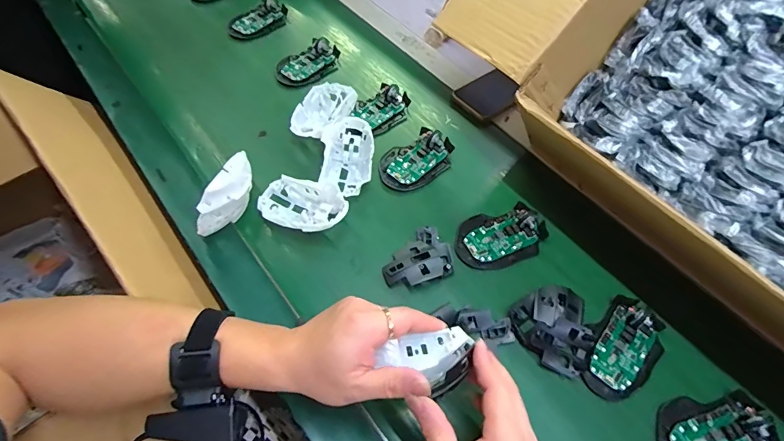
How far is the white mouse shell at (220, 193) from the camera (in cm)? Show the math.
Edges: (251, 166), (197, 234)
Real size ≈ 10.2 cm
Apparent size = √((251 − 197)² + (234 − 166)²) = 87 px
Focal length ≈ 410 px
Depth = focal length × real size / apparent size = 410 × 10.2 / 87 = 48.1 cm
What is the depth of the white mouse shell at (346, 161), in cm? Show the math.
Edges: (349, 116), (345, 197)
Real size ≈ 10.7 cm
Apparent size = √((349 − 345)² + (197 − 116)²) = 81 px
Depth = focal length × real size / apparent size = 410 × 10.7 / 81 = 54.2 cm
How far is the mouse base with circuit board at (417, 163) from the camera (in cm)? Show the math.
Edges: (383, 183), (449, 138)
Real size ≈ 11.0 cm
Apparent size = √((449 − 383)² + (183 − 138)²) = 80 px
Depth = focal length × real size / apparent size = 410 × 11.0 / 80 = 56.4 cm
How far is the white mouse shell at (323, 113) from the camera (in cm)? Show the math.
Edges: (344, 84), (302, 136)
Real size ≈ 9.7 cm
Apparent size = √((344 − 302)² + (136 − 84)²) = 67 px
Depth = focal length × real size / apparent size = 410 × 9.7 / 67 = 59.4 cm
